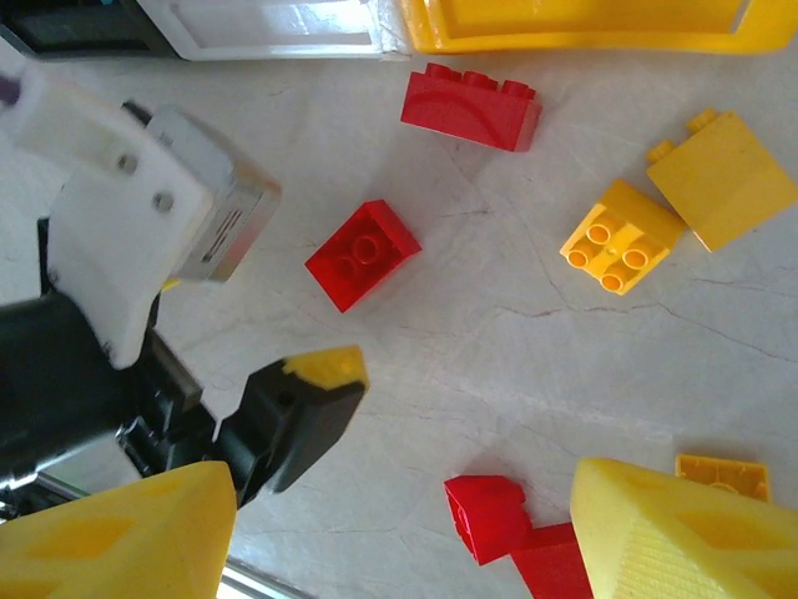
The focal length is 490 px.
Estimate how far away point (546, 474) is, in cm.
24.4
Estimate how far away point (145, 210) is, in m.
0.142
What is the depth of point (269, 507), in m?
0.340
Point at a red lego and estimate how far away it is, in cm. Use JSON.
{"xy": [372, 242], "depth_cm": 22.8}
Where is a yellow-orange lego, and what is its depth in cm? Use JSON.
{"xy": [627, 233], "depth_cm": 18.0}
